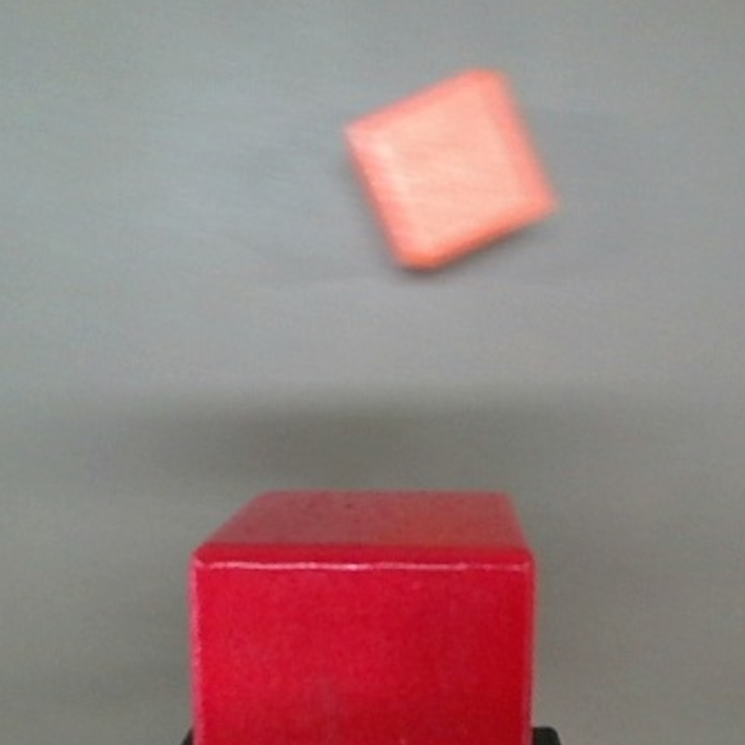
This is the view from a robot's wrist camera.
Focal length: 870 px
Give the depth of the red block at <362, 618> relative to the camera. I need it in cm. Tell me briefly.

Looks like 12.6 cm.

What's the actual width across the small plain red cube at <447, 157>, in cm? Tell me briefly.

Close to 5.6 cm.

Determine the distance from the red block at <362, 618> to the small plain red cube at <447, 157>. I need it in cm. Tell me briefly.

Approximately 19.4 cm.

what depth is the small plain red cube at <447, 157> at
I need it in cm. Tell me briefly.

Depth: 27.8 cm.

